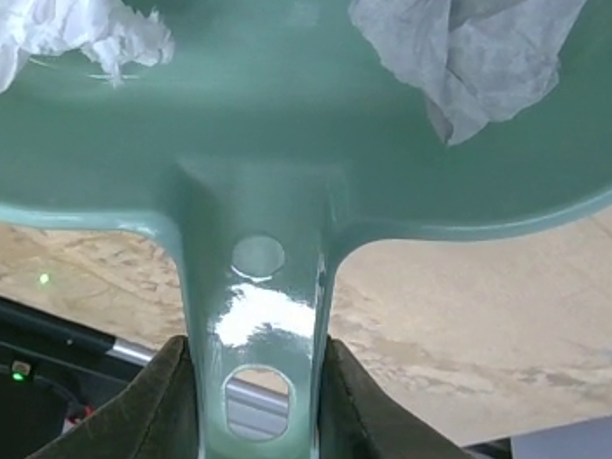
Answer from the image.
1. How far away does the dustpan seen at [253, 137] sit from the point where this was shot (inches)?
Its depth is about 4.7 inches.
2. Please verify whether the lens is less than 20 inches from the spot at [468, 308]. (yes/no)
Yes.
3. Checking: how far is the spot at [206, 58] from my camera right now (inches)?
Somewhere near 4.9 inches.
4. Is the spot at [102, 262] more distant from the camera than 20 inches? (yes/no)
No.
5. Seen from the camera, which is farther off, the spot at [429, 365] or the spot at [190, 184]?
The spot at [429, 365] is deeper.
